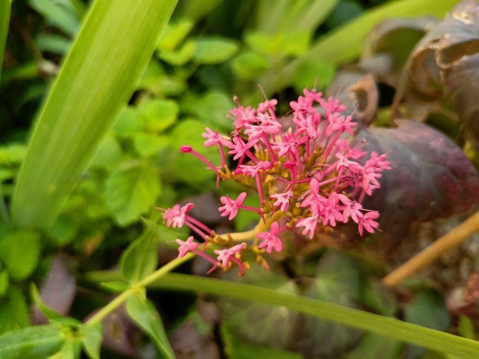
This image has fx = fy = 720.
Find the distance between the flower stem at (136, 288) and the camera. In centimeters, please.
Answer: about 18.6 centimeters
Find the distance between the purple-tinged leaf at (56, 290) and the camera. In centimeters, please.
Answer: about 21.8 centimeters
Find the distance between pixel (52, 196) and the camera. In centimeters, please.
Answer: about 21.9 centimeters
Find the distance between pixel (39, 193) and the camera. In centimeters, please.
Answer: about 21.9 centimeters
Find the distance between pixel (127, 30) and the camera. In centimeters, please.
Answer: about 19.2 centimeters
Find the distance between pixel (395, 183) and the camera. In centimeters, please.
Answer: about 18.7 centimeters
